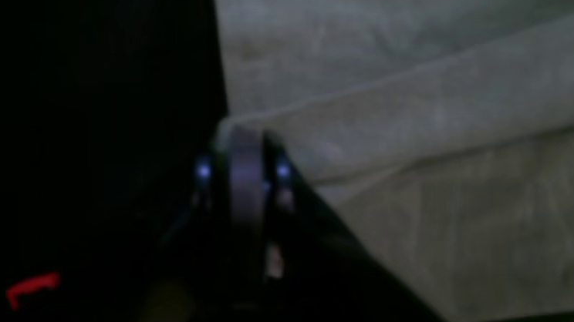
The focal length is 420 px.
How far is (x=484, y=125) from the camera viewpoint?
0.159 meters

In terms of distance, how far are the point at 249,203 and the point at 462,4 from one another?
0.114m

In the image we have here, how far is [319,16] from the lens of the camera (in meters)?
0.163

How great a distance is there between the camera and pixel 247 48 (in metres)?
0.167

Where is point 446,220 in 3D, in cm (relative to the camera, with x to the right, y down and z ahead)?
(6.3, 2.4, 17.8)

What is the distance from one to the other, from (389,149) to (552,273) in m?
0.089

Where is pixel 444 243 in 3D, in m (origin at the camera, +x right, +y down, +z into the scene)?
(0.064, 0.034, 0.180)

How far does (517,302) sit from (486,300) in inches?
0.47

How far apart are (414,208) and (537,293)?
0.208 feet

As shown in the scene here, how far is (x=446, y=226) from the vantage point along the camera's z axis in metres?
0.178

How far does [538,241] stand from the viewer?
0.181 m

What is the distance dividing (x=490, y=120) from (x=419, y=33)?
1.58 inches

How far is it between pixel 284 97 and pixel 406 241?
78 millimetres

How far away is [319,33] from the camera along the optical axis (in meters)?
0.164

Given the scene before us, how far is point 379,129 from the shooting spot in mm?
158

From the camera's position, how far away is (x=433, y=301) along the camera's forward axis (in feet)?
0.606

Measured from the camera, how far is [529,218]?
0.179 meters

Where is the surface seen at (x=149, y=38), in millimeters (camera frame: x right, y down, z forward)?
(-59, -52, 174)
